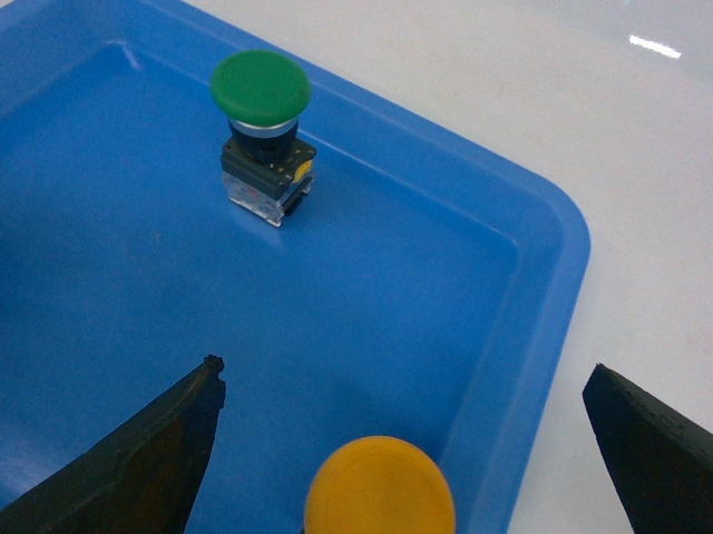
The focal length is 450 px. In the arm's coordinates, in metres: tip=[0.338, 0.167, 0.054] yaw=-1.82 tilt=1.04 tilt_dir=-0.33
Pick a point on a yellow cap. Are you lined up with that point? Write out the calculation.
Yellow cap: pixel (380, 486)
Going straight down, the gripper lands at: (354, 448)
Gap right in the image ≈ -0.001 m
Gap up in the image ≈ -0.020 m
Image right, in the arm's axes = (cos(yaw), sin(yaw)) = (cos(-1.82), sin(-1.82)) = (-0.247, -0.969)
Image up, in the arm's axes = (-sin(yaw), cos(yaw)) = (0.969, -0.247)
Move = gap right × image right + gap up × image up = -0.001 × (-0.247, -0.969) + (-0.020) × (0.969, -0.247) = (-0.019, 0.006) m
New position = tip + move = (0.338, 0.167) + (-0.019, 0.006) = (0.319, 0.173) m
Distance to move = √((-0.019)² + 0.006²) = 0.01992 m
Lined up (within 0.02 m)? 0.01992 < 0.02, so yes
